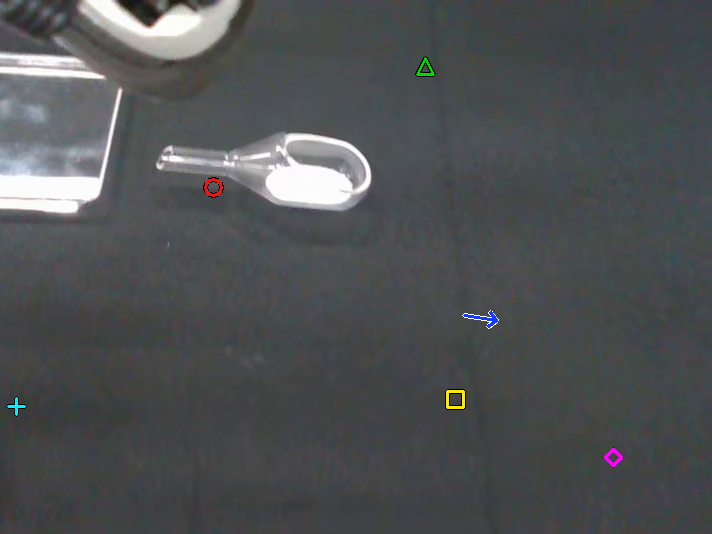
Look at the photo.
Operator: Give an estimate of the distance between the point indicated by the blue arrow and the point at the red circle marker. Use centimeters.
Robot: roughly 17.0 cm
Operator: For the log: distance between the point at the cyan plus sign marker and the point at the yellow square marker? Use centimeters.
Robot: roughly 19.9 cm
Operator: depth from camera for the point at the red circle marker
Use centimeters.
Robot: roughly 37.7 cm
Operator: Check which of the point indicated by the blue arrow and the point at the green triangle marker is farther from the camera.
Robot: the point at the green triangle marker
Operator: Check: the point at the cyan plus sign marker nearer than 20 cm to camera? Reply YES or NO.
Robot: NO
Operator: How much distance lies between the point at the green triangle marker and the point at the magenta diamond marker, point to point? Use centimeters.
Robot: roughly 26.4 cm
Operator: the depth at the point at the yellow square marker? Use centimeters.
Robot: roughly 32.3 cm
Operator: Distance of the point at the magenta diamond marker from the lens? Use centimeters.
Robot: roughly 31.6 cm
